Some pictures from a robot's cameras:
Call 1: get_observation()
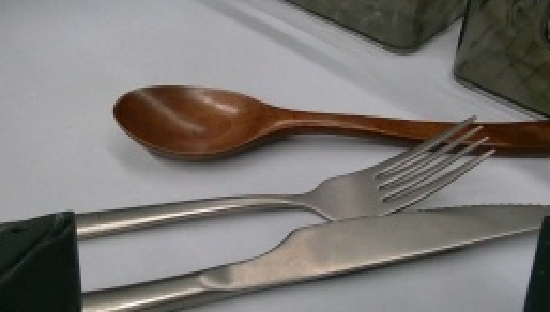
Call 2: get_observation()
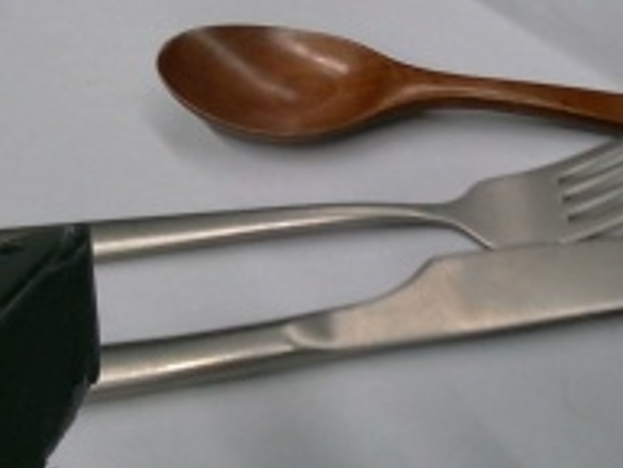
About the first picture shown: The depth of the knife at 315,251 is 6 inches.
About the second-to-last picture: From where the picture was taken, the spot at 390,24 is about 9 inches away.
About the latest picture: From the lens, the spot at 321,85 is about 8 inches away.
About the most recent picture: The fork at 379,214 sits 7 inches from the camera.
